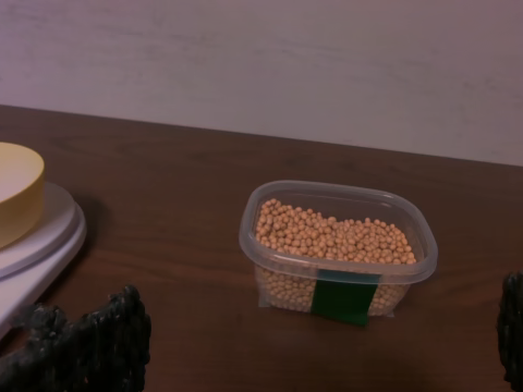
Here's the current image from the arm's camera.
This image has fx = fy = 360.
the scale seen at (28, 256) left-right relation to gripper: left
